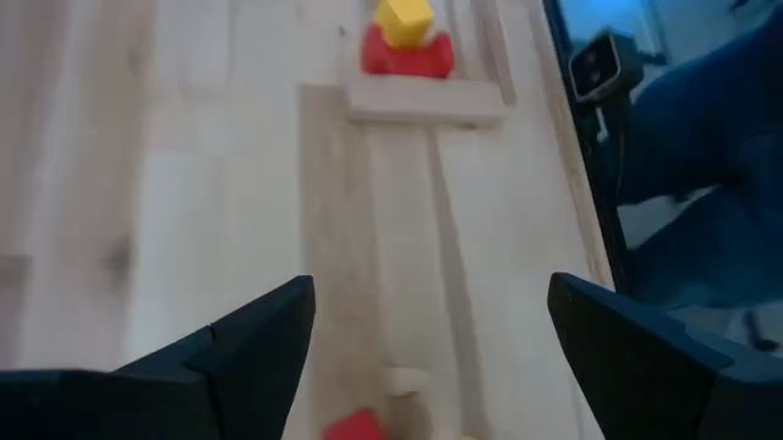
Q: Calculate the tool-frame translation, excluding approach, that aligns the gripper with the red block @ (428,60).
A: Right: 13 mm, up: 69 mm.
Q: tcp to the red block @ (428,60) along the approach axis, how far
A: 213 mm.
